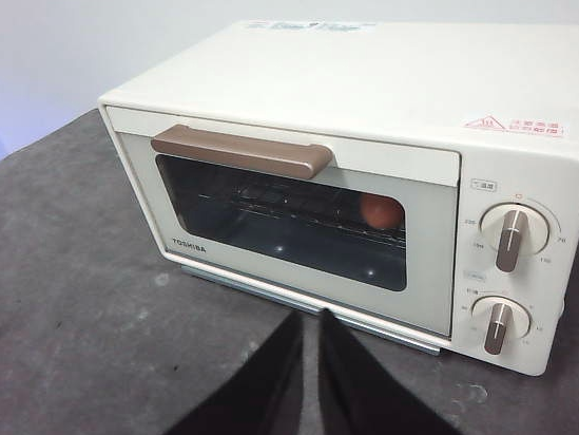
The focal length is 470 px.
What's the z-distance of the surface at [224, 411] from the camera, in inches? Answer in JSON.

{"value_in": 3.0}

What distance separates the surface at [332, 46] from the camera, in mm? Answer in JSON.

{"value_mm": 411}

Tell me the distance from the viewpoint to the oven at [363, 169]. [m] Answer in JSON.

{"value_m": 0.297}

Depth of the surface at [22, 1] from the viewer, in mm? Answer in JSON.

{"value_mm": 938}

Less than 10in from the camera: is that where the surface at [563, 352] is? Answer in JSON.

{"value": false}

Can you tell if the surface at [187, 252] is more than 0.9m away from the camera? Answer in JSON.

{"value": false}

